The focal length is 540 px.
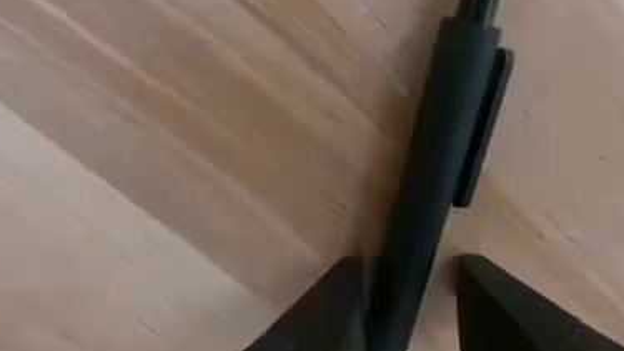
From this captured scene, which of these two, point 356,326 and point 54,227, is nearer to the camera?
point 356,326

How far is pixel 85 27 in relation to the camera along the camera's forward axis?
96mm

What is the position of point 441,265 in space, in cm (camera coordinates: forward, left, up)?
(10.2, -2.5, -1.7)

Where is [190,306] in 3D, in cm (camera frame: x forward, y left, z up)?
(11.3, 2.5, -2.7)

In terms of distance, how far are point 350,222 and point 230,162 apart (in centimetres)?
2.5

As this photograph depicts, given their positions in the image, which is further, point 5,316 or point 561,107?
point 5,316

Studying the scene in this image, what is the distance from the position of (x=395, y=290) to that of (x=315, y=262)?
1.7 centimetres

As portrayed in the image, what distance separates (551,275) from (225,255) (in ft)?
0.209

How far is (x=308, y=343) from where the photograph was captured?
0.068 metres

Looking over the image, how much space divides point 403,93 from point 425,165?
0.013 m

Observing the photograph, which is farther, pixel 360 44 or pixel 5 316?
pixel 5 316

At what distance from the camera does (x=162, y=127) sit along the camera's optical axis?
10.0 centimetres

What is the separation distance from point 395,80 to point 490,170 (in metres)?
0.024

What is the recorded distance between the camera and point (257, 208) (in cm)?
10.4

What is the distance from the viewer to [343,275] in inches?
3.64

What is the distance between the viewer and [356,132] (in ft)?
0.314

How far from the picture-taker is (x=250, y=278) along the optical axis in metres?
0.109

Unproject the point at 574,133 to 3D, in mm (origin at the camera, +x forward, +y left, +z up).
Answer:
(90, -46, 7)

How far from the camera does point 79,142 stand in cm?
10.4

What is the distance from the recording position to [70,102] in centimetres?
10.1
